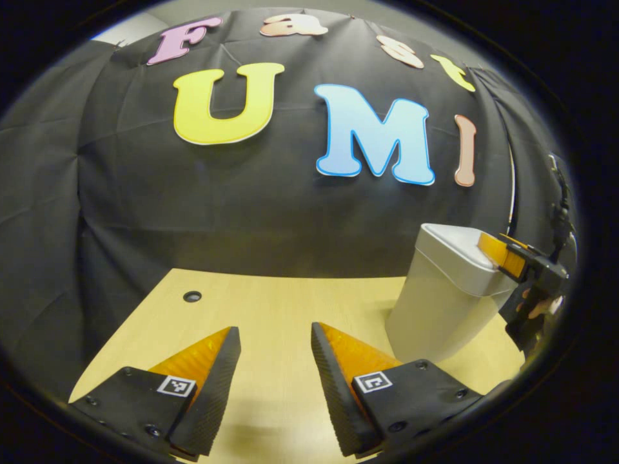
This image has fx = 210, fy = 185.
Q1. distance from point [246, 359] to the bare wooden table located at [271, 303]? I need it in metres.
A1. ~0.198 m

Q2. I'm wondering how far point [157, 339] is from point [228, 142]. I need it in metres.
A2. ~0.565 m

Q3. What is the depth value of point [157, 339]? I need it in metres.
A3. ~0.299 m

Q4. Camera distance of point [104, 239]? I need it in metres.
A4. ~0.502 m

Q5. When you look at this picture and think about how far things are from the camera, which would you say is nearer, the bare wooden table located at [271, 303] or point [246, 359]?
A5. point [246, 359]

